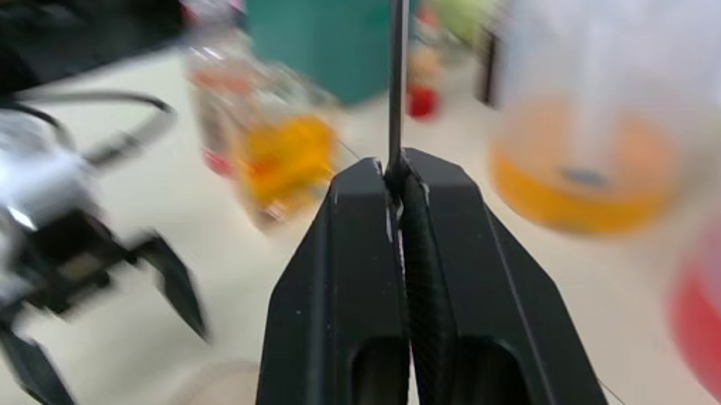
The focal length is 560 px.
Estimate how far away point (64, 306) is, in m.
0.318
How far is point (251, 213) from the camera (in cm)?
49.8
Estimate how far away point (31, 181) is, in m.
0.312
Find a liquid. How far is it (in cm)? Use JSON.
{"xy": [284, 160], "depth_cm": 48.1}
